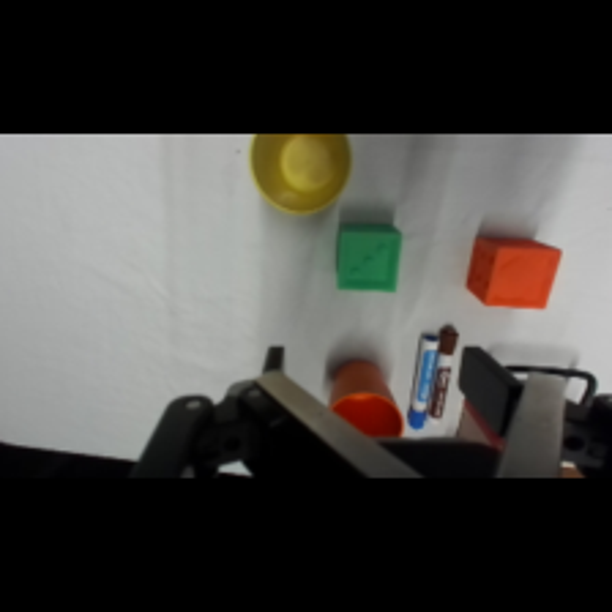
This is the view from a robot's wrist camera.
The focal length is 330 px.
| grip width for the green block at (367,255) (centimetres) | 5.2 |
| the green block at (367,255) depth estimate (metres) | 0.304 |
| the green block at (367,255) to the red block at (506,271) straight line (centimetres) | 12.6 |
